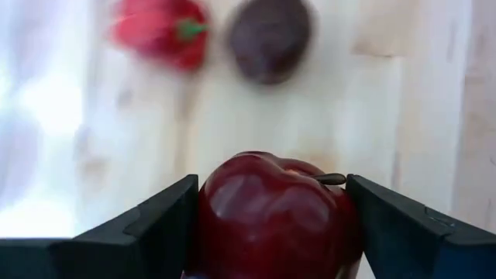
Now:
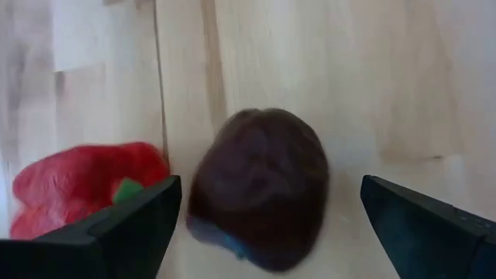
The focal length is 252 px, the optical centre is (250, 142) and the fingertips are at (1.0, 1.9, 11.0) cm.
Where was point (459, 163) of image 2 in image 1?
[401, 62]
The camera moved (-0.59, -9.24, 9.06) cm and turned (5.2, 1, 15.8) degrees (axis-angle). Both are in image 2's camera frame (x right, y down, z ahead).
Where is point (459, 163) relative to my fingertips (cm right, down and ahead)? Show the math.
In image 1: (401, 62)
Lens distortion: small
With the camera's turn undone = (401, 62) rotated by (-5.2, -1, -15.8) degrees = (367, 51)
Shift in y = 51 - 163 = -112 px
Pixels from centre = 51 - 142 = -91 px
Depth = (focal length * move down - pixels from centre * move ahead) / shift = (252 * (-9.24) - (-91) * 9.06) / (-112) = (-2328.48 - (-824.46)) / (-112) = -1504.02 / (-112) = 13.4 cm
Right of the camera ~ 11.3 cm
Down from the camera ~ 1.1 cm
From the fingertips = (right, down, depth) - fingertips = (11.3, 1.1, 13.4) - (1.0, 1.9, 11.0) = (10.3, -0.8, 2.4) cm
Is that point where the fingertips would close? no
